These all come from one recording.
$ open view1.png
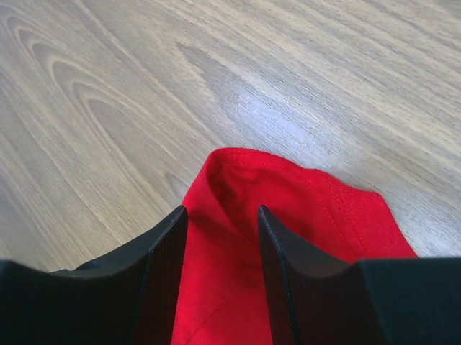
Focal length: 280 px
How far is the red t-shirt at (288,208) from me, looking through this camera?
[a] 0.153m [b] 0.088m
[a] 0.153m
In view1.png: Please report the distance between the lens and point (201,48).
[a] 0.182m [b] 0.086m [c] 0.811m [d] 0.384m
[a] 0.182m
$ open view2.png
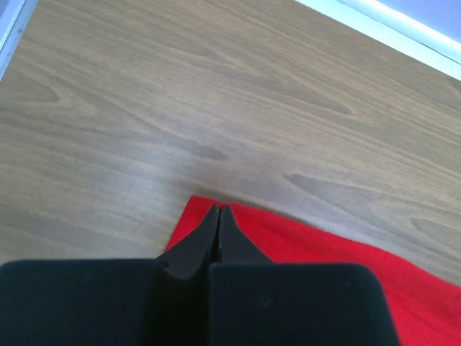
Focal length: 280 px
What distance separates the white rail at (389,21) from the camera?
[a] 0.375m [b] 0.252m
[b] 0.252m
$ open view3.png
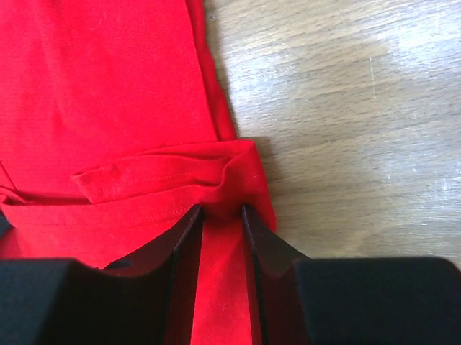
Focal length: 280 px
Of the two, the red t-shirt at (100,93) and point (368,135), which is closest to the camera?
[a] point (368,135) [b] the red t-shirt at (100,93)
[a] point (368,135)
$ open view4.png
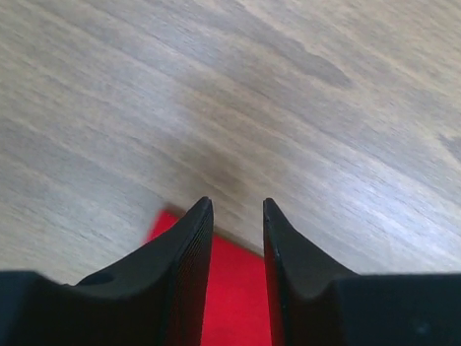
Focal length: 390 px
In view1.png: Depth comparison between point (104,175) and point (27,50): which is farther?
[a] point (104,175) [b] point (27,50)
[b] point (27,50)
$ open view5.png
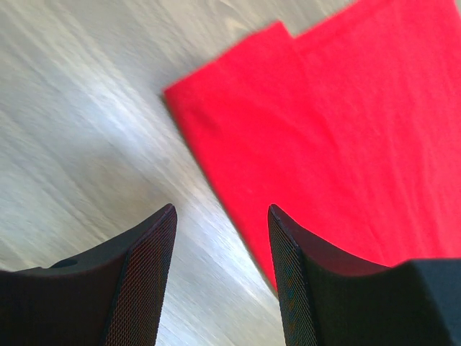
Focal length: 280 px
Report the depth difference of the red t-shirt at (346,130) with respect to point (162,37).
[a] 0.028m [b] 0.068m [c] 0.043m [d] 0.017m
[b] 0.068m
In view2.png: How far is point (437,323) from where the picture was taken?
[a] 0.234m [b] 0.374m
[a] 0.234m
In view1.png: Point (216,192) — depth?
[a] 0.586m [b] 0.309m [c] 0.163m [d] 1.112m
[c] 0.163m
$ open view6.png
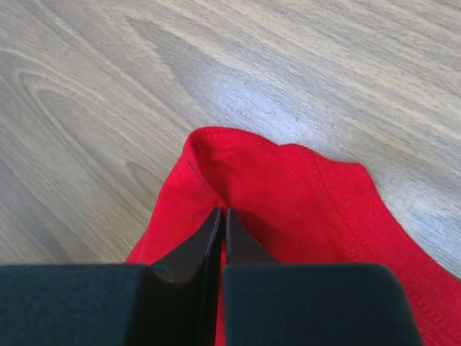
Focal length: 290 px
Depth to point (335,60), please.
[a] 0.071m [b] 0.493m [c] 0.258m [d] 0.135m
[d] 0.135m
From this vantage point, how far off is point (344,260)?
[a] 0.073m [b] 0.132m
[b] 0.132m
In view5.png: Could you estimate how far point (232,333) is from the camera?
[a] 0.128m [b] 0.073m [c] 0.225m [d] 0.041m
[c] 0.225m
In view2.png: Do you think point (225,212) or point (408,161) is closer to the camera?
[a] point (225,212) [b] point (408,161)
[a] point (225,212)
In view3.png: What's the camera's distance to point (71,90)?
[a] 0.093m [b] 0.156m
[b] 0.156m
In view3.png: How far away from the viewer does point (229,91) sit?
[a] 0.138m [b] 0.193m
[a] 0.138m
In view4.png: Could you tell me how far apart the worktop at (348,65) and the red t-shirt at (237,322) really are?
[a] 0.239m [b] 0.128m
[b] 0.128m
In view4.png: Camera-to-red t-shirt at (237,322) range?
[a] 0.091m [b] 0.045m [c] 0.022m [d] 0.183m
[d] 0.183m
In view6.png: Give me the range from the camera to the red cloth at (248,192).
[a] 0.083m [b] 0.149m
[b] 0.149m
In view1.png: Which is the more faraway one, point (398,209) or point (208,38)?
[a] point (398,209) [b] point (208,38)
[b] point (208,38)
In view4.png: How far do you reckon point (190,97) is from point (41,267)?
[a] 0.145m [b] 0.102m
[b] 0.102m
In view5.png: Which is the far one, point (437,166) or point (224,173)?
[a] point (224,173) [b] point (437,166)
[b] point (437,166)
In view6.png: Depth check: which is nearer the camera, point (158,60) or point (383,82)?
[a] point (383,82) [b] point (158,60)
[a] point (383,82)
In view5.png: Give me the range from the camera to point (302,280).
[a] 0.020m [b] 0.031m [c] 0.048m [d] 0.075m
[d] 0.075m
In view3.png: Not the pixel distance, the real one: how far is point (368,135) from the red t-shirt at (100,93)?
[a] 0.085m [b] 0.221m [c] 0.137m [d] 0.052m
[c] 0.137m
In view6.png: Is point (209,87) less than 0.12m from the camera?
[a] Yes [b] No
[b] No
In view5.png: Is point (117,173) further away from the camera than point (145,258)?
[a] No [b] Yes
[b] Yes
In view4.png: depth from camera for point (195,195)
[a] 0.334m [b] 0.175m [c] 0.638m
[b] 0.175m
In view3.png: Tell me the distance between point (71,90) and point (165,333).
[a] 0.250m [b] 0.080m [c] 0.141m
[c] 0.141m
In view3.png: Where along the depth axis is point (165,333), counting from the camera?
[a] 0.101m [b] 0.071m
[b] 0.071m
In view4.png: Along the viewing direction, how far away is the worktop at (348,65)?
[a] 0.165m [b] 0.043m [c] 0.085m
[a] 0.165m
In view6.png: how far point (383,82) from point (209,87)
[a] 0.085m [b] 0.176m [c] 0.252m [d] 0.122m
[a] 0.085m
